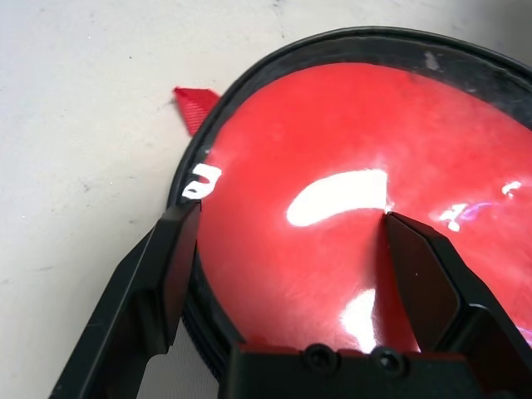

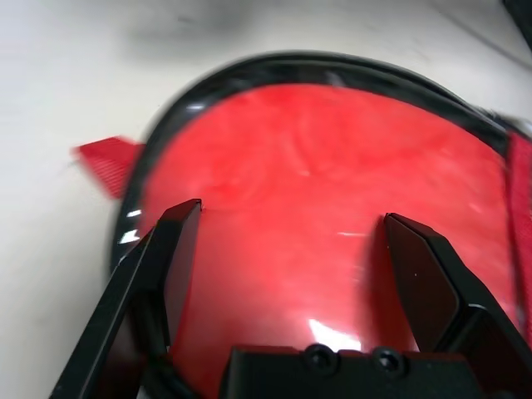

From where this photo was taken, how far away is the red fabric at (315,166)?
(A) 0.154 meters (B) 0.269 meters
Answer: (A)
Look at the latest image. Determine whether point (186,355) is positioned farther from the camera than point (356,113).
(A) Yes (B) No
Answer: (B)
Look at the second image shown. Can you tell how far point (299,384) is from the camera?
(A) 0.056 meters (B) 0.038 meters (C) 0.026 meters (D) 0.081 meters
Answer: (A)
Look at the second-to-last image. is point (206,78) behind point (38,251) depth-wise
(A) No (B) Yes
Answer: (B)
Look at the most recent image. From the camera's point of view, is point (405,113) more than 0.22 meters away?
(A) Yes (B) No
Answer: (B)
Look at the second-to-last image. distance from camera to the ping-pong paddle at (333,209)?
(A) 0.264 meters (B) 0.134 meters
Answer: (B)
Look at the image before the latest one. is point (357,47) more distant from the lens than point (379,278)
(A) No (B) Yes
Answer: (B)
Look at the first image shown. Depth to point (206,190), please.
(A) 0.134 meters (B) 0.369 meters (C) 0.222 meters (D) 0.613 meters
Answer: (A)
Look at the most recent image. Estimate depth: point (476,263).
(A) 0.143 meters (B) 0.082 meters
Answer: (A)
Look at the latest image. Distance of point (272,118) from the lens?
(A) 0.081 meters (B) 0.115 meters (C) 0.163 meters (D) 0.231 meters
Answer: (C)
